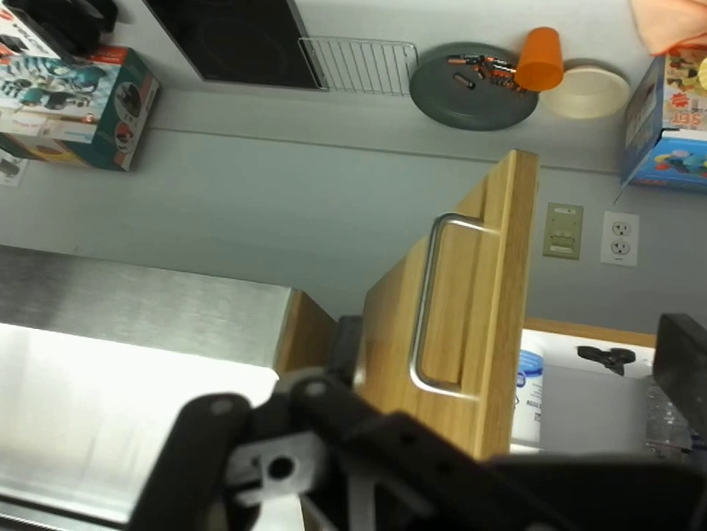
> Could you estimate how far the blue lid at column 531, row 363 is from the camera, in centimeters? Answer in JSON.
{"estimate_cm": 74.6}
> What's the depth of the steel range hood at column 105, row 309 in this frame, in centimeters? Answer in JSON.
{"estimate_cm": 51.9}
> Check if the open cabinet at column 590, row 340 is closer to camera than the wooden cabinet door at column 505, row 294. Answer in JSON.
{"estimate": false}
